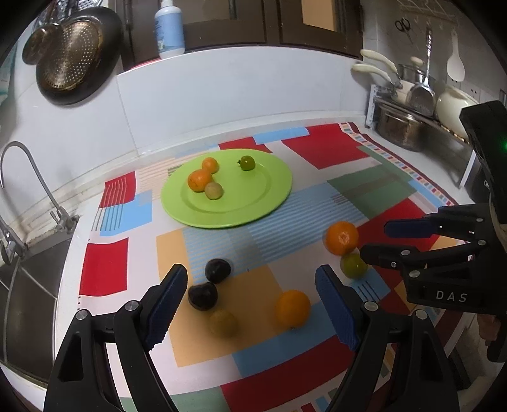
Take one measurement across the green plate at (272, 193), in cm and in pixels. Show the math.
True span: about 21.4 cm
Opposite edges: (160, 197), (292, 179)
Span in pixels = sqrt((292 - 160)^2 + (197 - 179)^2) = 133 px
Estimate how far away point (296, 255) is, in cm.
22.2
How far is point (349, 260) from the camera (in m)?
0.186
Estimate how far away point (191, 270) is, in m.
0.216
